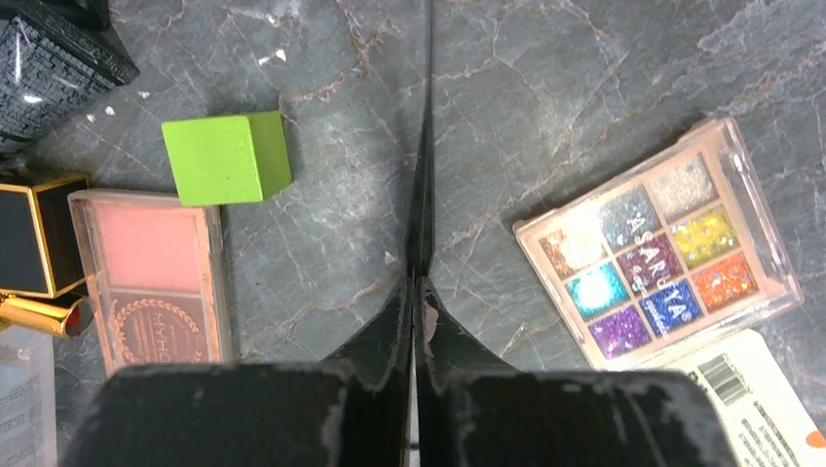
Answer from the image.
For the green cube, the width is 0.032 m.
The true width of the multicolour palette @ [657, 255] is 0.072 m.
